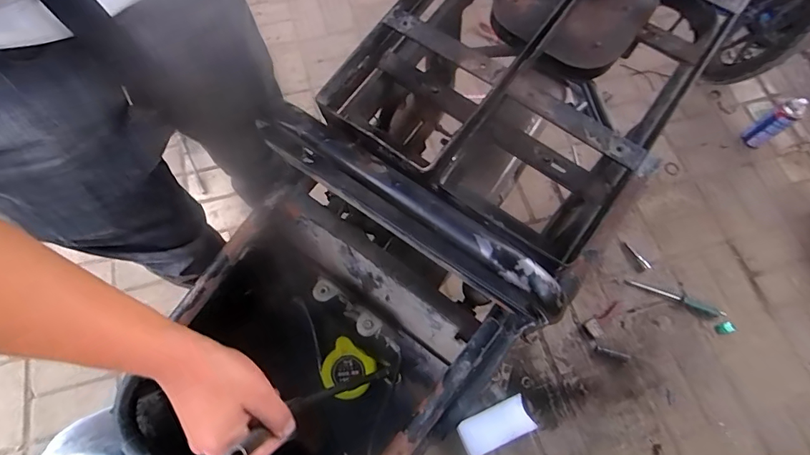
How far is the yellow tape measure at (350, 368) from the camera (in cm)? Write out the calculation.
Edge pixels: (364, 350), (336, 397)
Real span across the line of sight ≈ 7.5 cm
Span in the image = sqrt((364 - 336)^2 + (397 - 350)^2) = 55 px
Focal length ≈ 430 px
Distance from the camera = focal length * real span / span in the image = 430 * 7.5 / 55 = 58.6 cm
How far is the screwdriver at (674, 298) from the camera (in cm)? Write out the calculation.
Edge pixels: (629, 279), (724, 316)
Real span across the line of sight ≈ 26.0 cm
Span in the image = sqrt((724 - 629)^2 + (316 - 279)^2) = 102 px
Distance from the camera = focal length * real span / span in the image = 430 * 26.0 / 102 = 109.6 cm
